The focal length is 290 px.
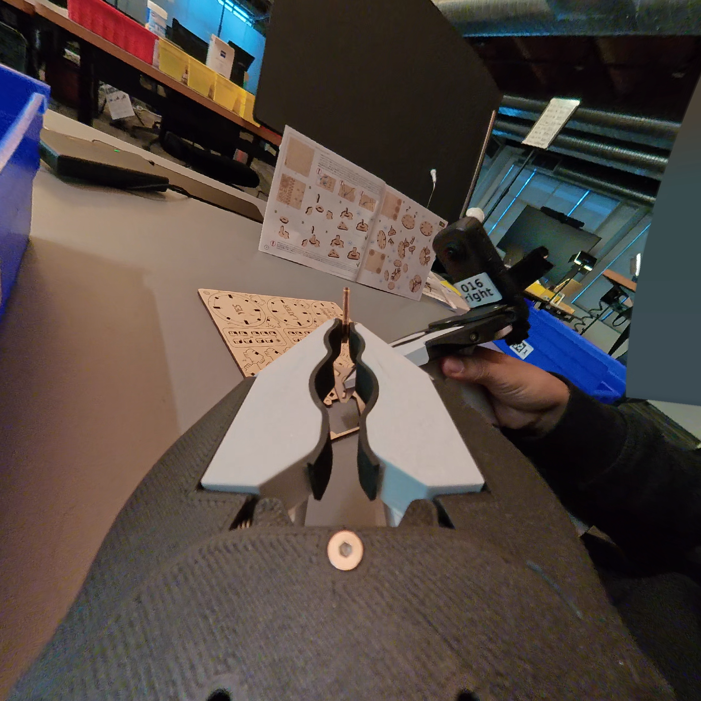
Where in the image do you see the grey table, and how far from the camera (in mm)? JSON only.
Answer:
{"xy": [114, 265], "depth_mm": 249}

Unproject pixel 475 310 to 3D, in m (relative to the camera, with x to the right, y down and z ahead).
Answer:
(0.118, -0.038, 0.277)

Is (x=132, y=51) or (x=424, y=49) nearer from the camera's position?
(x=424, y=49)

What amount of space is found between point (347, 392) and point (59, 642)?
0.660ft

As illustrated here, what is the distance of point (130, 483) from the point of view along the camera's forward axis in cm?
13.7

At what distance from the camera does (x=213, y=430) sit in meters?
0.077

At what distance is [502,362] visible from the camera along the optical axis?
24.4cm

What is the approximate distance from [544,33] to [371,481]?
4.383 m

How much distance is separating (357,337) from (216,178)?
7.494ft

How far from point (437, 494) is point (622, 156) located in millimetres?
6450

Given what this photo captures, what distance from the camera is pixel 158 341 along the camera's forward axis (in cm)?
21.0

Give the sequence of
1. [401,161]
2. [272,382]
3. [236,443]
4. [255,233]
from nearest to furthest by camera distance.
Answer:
[236,443]
[272,382]
[255,233]
[401,161]

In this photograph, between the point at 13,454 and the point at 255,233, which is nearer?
the point at 13,454

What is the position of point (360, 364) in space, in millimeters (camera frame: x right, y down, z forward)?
(4, 5, 104)

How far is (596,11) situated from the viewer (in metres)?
2.268

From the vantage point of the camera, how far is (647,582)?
0.676 ft

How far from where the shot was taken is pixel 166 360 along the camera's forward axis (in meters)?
0.200

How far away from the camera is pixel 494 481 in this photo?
6.5 centimetres
